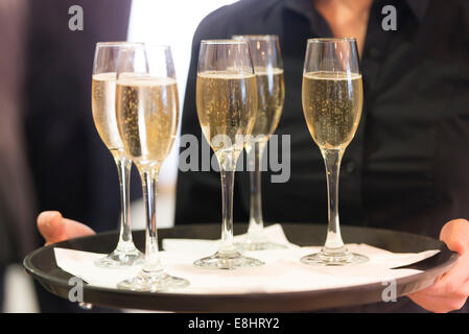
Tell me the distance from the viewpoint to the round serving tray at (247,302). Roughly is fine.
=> Roughly 86 cm
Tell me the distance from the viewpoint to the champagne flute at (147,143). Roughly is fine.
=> Roughly 90 cm
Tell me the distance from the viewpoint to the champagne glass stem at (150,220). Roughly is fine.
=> Roughly 93 cm
